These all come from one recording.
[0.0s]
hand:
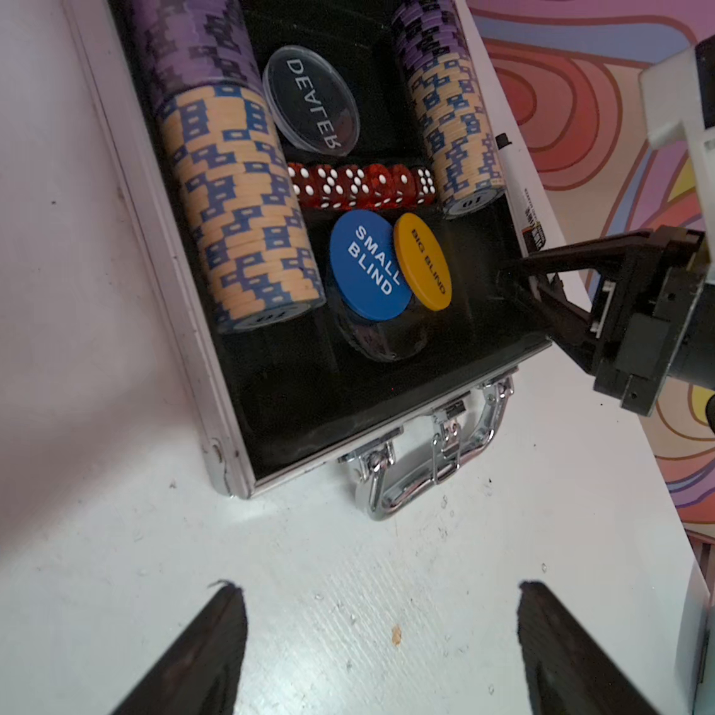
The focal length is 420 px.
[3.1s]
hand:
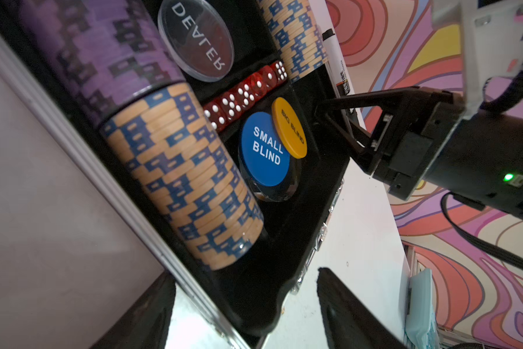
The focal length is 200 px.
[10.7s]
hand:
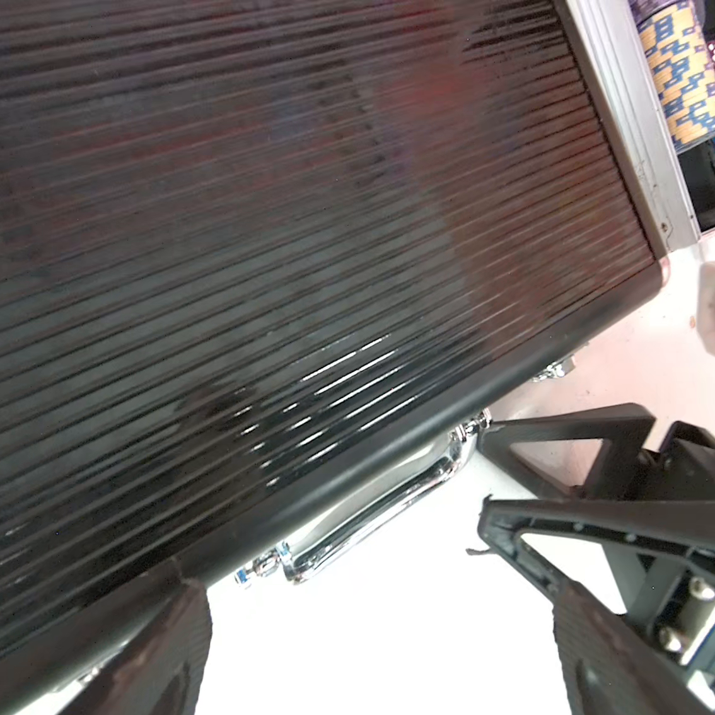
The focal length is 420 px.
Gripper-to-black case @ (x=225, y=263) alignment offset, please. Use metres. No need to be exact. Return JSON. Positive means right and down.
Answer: {"right_m": -0.04, "down_m": -0.06}
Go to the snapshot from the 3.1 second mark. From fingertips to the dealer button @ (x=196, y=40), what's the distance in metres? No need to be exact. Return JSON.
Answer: {"result_m": 0.13}
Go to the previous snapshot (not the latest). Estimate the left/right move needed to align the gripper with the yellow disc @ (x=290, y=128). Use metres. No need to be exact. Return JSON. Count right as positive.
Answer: {"right_m": 0.04}
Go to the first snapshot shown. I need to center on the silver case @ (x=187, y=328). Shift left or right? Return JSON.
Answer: {"result": "left"}
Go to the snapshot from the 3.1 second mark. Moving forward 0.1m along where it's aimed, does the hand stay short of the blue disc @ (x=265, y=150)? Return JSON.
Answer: {"result": false}
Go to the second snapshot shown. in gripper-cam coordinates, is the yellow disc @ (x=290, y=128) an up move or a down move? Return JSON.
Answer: {"result": "up"}
